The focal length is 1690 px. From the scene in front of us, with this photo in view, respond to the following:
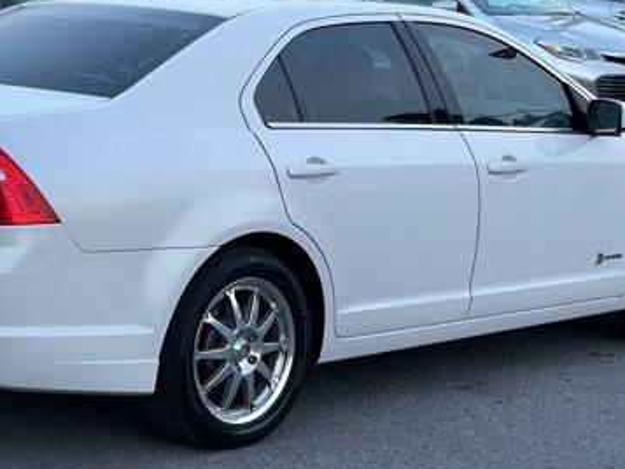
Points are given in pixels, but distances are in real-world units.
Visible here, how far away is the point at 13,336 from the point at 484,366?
2.70 m

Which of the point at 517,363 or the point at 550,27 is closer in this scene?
the point at 517,363

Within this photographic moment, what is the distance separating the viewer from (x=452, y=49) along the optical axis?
268 inches

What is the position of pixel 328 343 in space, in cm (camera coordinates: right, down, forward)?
(6, 40, 614)

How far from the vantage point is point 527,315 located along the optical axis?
6.93 meters

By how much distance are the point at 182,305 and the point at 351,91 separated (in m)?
1.21

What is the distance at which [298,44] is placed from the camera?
618cm

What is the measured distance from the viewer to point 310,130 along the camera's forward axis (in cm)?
604

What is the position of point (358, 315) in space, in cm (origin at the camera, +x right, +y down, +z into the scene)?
(17, 30, 619)

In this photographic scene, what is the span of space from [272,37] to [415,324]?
1.23m

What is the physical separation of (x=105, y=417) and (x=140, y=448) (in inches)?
14.4

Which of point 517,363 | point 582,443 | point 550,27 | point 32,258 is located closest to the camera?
point 32,258

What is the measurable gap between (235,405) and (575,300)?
1898 millimetres

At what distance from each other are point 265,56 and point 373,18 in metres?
0.68

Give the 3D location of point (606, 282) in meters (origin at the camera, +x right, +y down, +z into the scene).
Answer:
(1.25, 0.20, 7.27)

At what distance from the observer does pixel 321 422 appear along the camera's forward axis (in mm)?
6314

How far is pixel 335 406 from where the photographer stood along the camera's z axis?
6535mm

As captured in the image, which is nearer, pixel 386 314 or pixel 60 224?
pixel 60 224

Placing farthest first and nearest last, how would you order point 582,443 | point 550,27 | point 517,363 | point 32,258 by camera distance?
1. point 550,27
2. point 517,363
3. point 582,443
4. point 32,258

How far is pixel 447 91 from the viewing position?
6664 millimetres

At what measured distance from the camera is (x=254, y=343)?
5.84 metres

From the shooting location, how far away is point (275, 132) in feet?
19.4

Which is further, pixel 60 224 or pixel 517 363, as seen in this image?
pixel 517 363
